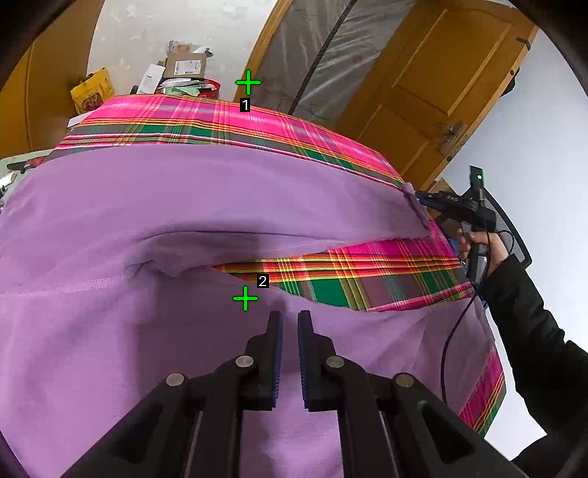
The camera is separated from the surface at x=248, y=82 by 941 mm.
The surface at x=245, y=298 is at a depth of 160 mm.
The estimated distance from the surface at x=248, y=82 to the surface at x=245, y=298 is 1272 mm.
